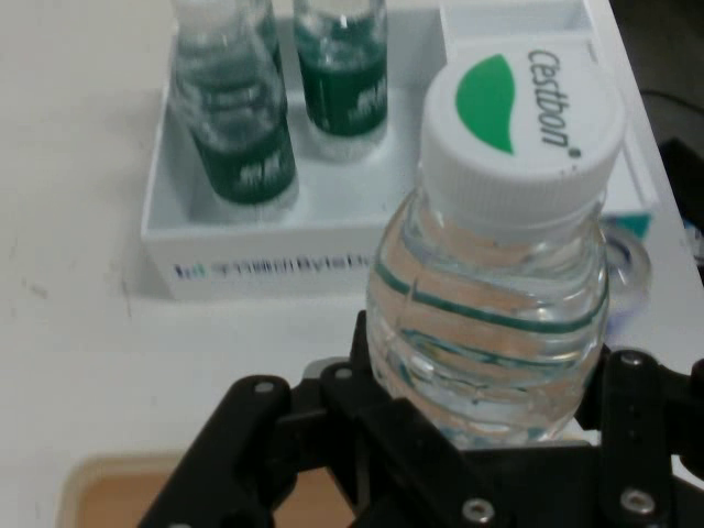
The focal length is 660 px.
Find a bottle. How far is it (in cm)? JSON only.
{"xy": [341, 33], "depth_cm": 40.1}
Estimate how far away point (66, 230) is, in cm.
49.0
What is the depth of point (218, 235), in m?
0.386
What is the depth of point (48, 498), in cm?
38.4
